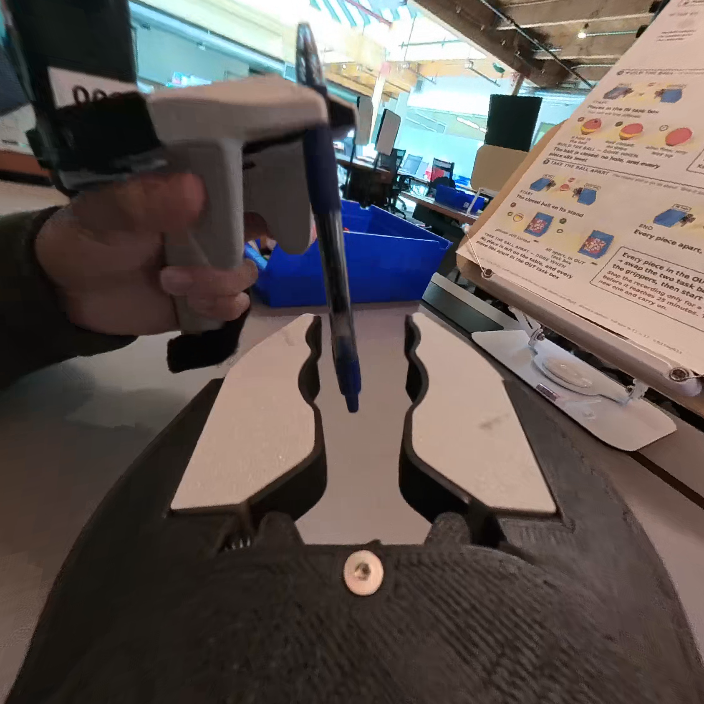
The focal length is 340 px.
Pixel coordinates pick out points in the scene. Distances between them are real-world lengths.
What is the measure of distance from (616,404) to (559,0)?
707.2 centimetres

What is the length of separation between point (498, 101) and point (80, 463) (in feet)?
7.157

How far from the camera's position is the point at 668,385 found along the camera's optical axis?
0.862ft

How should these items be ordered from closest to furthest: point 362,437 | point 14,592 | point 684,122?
point 14,592 → point 362,437 → point 684,122

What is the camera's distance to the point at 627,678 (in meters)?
0.041

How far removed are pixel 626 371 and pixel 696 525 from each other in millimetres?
131

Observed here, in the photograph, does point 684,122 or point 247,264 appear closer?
point 247,264

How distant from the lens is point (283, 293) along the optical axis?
0.397m

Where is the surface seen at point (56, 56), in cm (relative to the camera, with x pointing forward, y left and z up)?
(14.9, 13.2, 13.3)

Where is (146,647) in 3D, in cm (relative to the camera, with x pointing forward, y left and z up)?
(4.5, 2.6, -3.7)

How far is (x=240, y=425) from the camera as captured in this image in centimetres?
8.1

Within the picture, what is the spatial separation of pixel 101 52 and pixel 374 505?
28.2 centimetres

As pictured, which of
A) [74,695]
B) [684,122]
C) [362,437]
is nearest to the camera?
[74,695]

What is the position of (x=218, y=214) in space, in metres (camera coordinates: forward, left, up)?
(0.121, 0.048, 0.050)

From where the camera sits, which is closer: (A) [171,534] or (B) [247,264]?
(A) [171,534]

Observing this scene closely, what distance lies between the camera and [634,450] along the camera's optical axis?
333mm

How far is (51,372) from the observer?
0.245 m

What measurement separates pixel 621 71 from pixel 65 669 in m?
0.596

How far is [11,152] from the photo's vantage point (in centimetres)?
53.2

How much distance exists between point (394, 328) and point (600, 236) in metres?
0.241

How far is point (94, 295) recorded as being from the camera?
0.573 feet

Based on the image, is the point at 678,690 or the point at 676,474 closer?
the point at 678,690

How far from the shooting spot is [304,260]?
379mm
